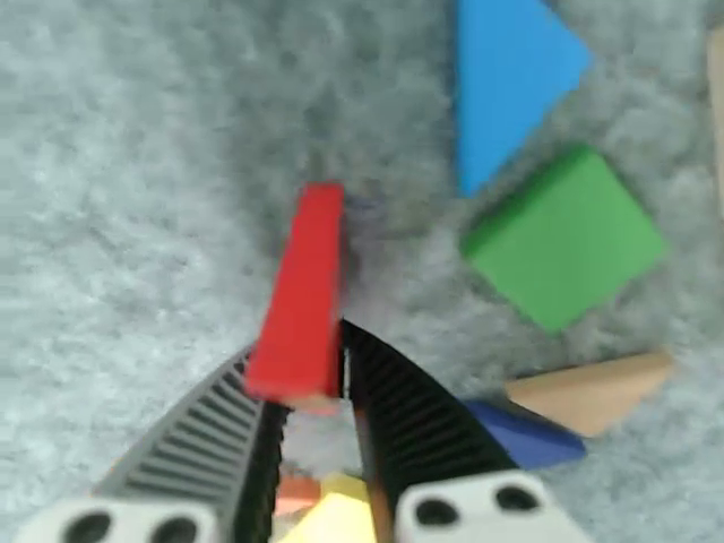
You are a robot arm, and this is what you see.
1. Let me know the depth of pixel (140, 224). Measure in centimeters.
12.1 cm
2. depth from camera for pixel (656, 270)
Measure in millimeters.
139 mm
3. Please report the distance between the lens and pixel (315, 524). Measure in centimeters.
18.1 cm
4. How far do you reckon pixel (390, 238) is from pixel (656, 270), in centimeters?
7.4 cm
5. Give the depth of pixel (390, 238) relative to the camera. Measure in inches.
5.0 in
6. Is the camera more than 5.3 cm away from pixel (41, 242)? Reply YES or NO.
YES
